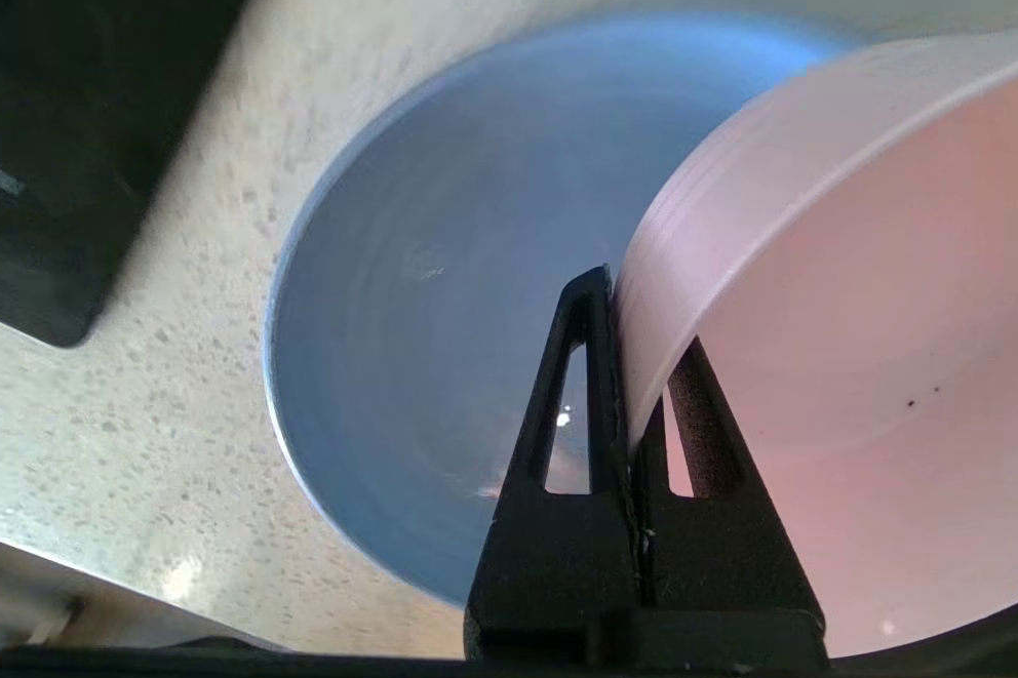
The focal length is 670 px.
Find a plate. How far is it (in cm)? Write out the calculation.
Location: (421, 306)
Edge pixels: (314, 505), (646, 19)
Apparent size = √((646 - 314)² + (505 - 19)²) = 589 px
Physical size ≈ 16.8 cm
Depth = focal length × physical size / apparent size = 670 × 16.8 / 589 = 19.1 cm
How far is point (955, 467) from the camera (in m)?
0.154
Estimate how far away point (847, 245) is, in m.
0.141
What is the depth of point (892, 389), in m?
0.161
